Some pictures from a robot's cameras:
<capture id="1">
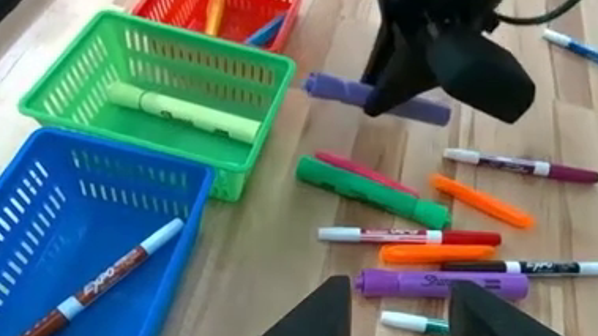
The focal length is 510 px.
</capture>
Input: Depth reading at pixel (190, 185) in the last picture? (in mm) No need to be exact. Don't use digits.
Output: Three hundred forty-one millimetres.
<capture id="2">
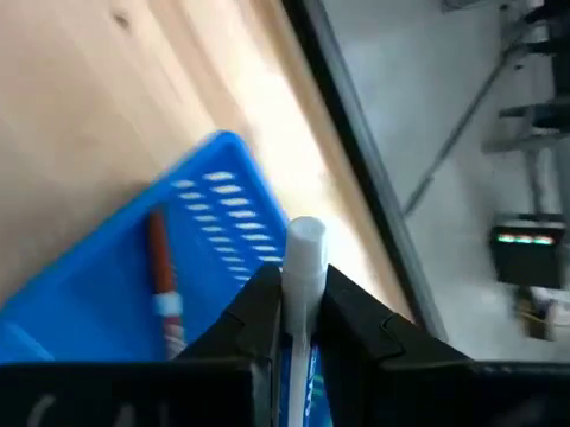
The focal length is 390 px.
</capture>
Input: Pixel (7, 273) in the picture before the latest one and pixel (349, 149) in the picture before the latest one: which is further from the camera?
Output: Pixel (349, 149) in the picture before the latest one.
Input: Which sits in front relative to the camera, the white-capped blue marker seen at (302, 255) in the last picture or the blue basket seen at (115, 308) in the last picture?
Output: The white-capped blue marker.
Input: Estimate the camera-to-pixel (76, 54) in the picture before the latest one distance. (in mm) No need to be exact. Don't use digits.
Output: Three hundred ninety millimetres.
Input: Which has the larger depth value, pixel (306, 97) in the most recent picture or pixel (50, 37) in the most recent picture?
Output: Pixel (306, 97) in the most recent picture.
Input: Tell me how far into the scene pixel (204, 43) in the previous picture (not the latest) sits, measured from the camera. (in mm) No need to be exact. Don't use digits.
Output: Four hundred four millimetres.
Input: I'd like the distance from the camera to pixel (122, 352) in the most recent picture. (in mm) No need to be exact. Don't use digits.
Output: One hundred seventy-four millimetres.
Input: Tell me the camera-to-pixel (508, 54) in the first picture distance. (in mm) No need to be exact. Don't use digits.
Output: Two hundred ninety-two millimetres.
